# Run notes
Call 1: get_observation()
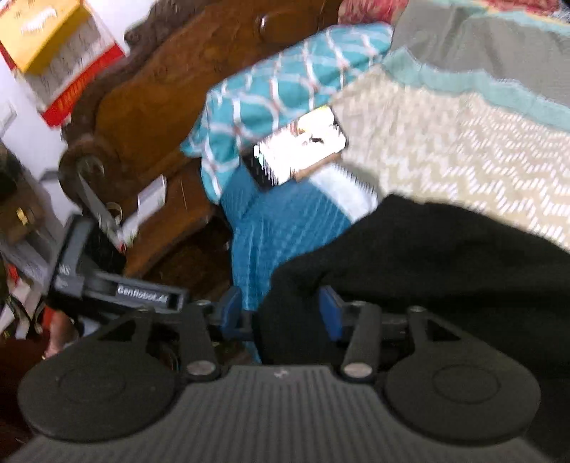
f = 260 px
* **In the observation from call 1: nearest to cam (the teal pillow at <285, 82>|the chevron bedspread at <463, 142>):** The chevron bedspread.
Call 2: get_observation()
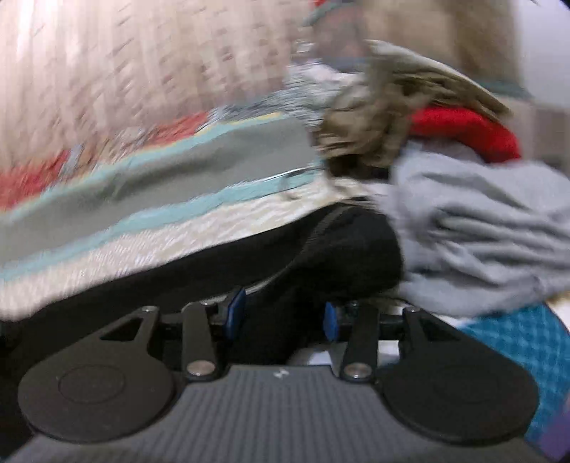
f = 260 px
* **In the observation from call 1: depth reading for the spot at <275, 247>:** 34.2 cm.
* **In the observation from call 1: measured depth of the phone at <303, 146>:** 43.6 cm.
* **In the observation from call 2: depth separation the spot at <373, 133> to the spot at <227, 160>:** 30.4 cm.
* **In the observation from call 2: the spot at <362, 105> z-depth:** 32.6 cm.
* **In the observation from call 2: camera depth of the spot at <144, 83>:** 107.8 cm.
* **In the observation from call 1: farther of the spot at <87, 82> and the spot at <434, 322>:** The spot at <87, 82>.
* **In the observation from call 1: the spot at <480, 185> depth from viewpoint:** 22.9 cm.
